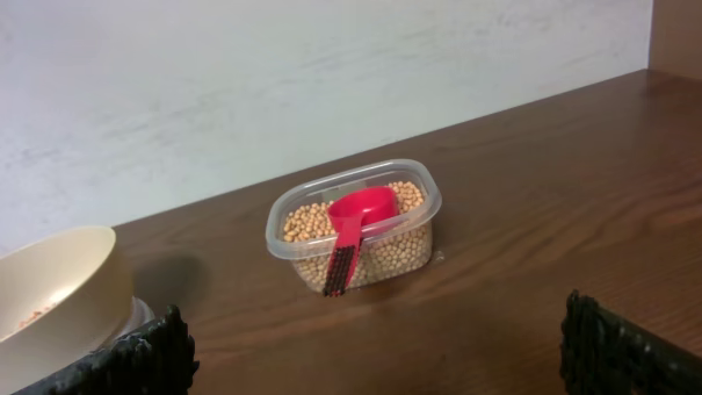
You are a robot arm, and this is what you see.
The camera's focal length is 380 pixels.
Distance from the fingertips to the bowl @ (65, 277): 414 mm.
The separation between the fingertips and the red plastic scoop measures 263 mm.
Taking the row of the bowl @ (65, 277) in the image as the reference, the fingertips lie below it.
